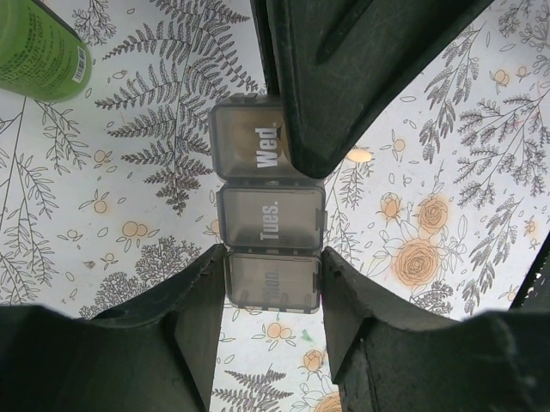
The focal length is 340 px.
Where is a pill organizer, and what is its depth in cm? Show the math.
Pixel: (249, 143)
Edge pixels: (253, 93), (259, 179)
Apparent size = √((259 − 253)² + (179 − 93)²) = 86 px
Physical size ≈ 2.9 cm
Depth = focal length × physical size / apparent size = 340 × 2.9 / 86 = 11.5 cm
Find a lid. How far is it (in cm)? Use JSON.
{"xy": [266, 282], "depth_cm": 13.5}
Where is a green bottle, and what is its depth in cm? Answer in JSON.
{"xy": [45, 57], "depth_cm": 15.7}
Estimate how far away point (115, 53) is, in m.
0.21
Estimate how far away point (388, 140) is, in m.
0.25
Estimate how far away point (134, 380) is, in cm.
5.8
